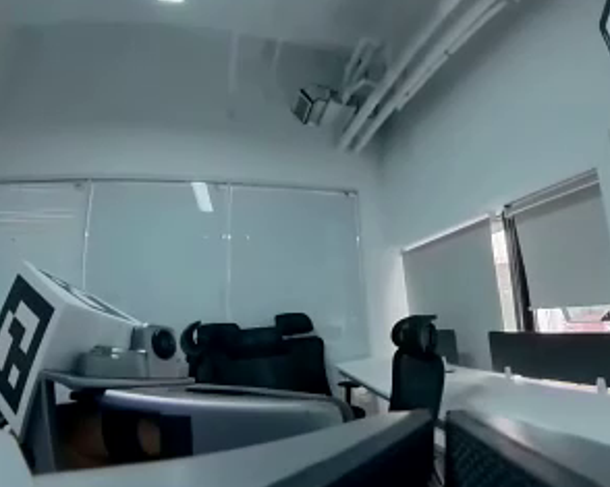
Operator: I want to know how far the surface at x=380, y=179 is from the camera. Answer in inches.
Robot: 121.7 in.
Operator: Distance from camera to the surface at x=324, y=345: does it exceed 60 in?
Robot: Yes.
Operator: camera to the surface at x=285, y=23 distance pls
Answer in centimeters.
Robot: 251.6 cm.
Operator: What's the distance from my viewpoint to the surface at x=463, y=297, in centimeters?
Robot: 200.6 cm.
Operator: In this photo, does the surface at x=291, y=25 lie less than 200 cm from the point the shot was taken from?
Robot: No.
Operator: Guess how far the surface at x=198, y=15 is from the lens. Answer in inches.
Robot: 97.8 in.
